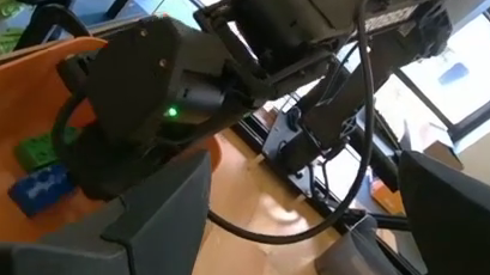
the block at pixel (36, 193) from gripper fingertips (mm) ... 300
